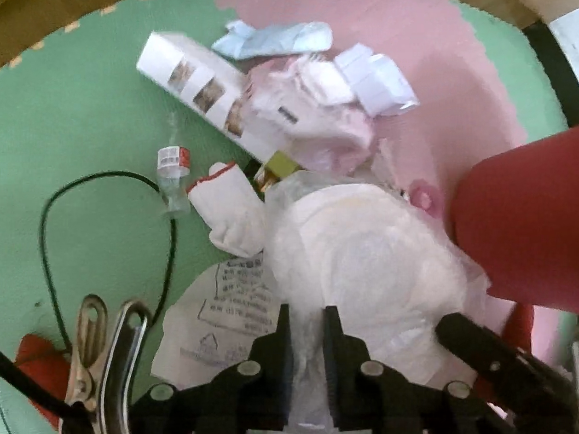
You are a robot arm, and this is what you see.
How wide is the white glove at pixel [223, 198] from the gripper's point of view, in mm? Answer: 50 millimetres or so.
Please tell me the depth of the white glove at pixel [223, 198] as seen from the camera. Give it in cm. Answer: 23.8 centimetres or so.
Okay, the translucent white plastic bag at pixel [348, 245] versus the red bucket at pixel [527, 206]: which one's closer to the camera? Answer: The closer one is the translucent white plastic bag.
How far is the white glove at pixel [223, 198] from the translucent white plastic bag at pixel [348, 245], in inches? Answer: The distance is about 5.3 inches.
